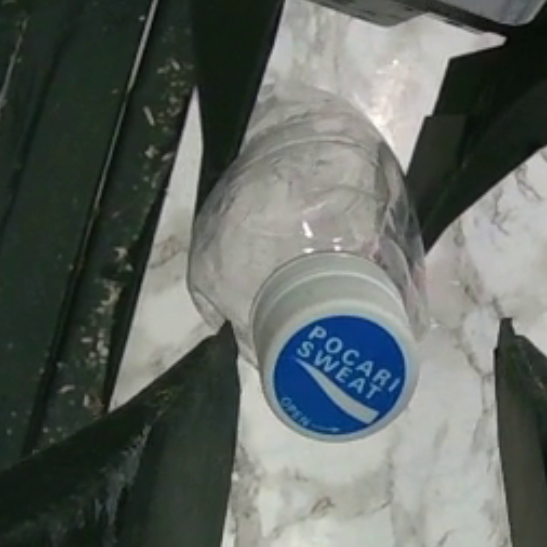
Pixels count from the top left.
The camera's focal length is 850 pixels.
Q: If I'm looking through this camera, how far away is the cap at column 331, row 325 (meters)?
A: About 0.153 m.
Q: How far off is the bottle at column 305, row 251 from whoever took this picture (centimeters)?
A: About 17.9 cm.
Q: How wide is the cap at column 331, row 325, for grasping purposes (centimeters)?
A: About 2.8 cm.
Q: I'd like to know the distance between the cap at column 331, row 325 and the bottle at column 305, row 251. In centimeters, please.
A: About 3.0 cm.
